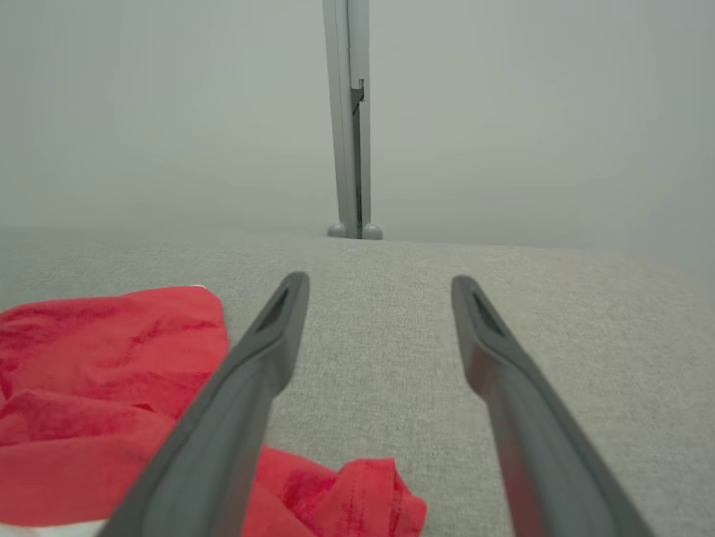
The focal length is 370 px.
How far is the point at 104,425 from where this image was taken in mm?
176

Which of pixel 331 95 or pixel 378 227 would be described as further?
pixel 378 227

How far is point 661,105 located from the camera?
0.498m

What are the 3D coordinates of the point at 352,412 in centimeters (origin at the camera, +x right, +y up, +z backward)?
(-0.3, -8.5, -21.6)

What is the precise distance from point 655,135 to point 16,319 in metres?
0.783

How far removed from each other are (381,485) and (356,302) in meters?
0.161

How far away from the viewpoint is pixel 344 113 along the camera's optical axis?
1.991ft

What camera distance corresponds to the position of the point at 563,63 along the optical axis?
0.498 meters

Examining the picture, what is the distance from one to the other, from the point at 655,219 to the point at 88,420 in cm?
78.3

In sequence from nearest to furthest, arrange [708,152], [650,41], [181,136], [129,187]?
[650,41] < [708,152] < [181,136] < [129,187]

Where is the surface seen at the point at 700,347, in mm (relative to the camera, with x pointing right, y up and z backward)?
(257, -60, -247)

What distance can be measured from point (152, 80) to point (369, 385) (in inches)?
26.07

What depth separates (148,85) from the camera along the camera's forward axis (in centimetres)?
63.4

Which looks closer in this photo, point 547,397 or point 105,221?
point 547,397

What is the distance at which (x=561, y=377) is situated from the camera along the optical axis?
230 millimetres

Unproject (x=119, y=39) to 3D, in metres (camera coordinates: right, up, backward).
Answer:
(-0.391, 0.375, -0.601)

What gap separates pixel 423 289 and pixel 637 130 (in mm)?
488

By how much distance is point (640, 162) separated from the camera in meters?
0.545

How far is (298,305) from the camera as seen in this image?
9.6 centimetres

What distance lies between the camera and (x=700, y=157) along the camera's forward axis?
521 millimetres

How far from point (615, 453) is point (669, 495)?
1.13 inches

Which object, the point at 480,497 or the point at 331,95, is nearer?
the point at 480,497

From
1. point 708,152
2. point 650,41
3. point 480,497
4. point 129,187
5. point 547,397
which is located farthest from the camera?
point 129,187
